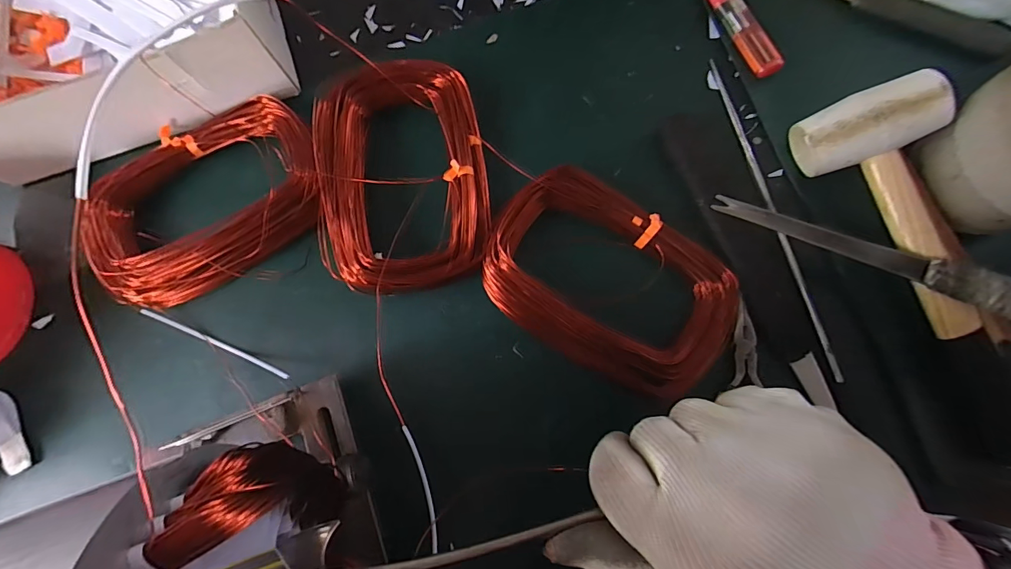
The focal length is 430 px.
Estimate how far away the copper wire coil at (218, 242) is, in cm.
32.3
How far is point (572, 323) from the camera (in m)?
0.279
